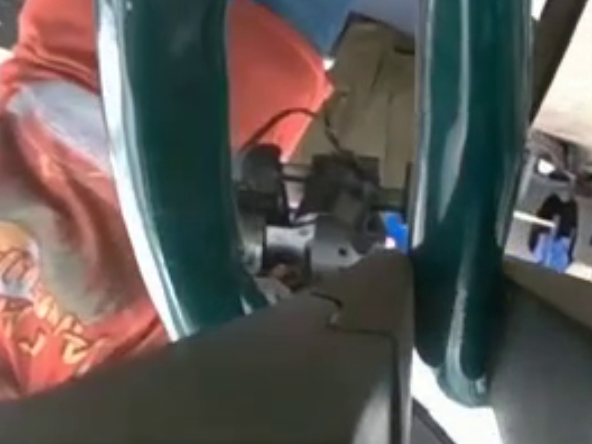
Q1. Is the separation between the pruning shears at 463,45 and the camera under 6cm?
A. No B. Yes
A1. A.

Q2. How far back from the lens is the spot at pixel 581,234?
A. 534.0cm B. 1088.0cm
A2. A.

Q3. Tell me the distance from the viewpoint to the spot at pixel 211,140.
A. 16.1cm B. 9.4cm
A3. B.

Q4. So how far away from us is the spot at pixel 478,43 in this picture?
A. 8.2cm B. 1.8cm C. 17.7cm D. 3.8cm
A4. A.

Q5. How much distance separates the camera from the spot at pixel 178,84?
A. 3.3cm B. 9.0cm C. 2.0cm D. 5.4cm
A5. B.

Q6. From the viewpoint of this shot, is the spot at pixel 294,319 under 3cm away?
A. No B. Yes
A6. A.

